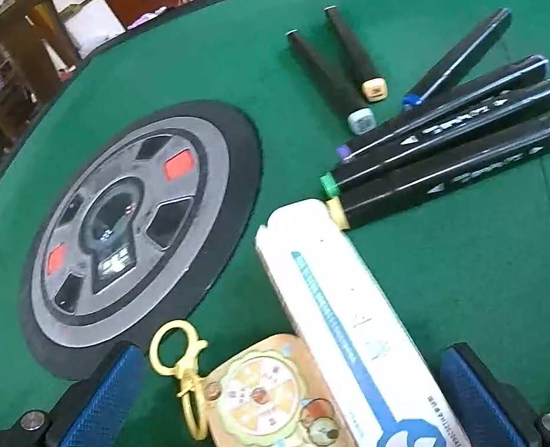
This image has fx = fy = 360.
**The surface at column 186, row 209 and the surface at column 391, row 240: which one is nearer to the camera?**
surface at column 391, row 240

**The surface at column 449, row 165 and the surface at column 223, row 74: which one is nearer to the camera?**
surface at column 449, row 165

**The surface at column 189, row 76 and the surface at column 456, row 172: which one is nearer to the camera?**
surface at column 456, row 172

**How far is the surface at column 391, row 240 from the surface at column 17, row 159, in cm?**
57.8

